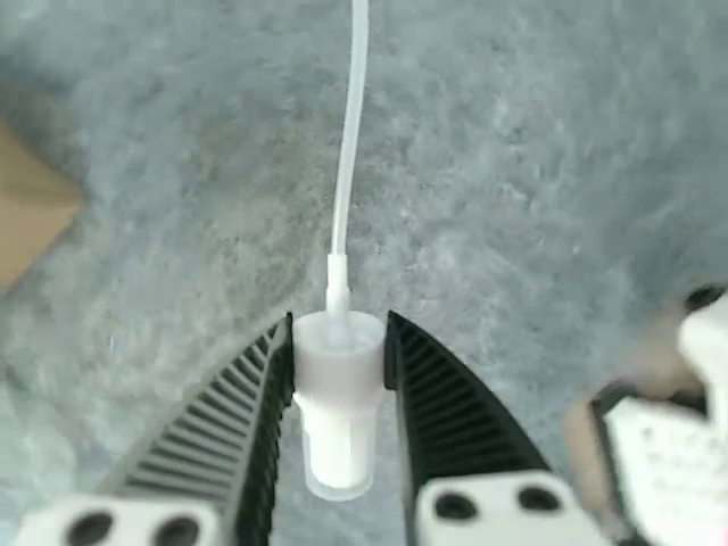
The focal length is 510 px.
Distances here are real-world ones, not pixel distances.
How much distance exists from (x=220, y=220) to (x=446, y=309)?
85mm

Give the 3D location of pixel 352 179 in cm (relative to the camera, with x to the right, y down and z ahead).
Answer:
(-0.4, -3.4, 17.4)

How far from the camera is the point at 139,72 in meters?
0.17

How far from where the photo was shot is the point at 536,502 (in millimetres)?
78

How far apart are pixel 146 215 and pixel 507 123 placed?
0.13 m

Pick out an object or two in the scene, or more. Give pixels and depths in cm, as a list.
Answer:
- thin dip tube [350,137]: 17.2 cm

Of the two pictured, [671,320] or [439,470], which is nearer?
[439,470]

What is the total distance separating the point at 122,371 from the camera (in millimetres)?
190

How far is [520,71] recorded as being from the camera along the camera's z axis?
165 mm

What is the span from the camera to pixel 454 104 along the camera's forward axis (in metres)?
0.17

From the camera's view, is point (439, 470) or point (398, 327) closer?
point (439, 470)

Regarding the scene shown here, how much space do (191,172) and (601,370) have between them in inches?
6.24

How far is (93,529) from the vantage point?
0.235 feet

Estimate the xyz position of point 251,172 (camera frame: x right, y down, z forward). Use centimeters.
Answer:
(-3.8, -3.7, 17.6)

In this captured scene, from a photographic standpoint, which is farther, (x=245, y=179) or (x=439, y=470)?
(x=245, y=179)

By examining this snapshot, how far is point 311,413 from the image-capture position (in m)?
0.13

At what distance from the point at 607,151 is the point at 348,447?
12.5cm

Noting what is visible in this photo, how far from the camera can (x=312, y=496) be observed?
19.4 cm
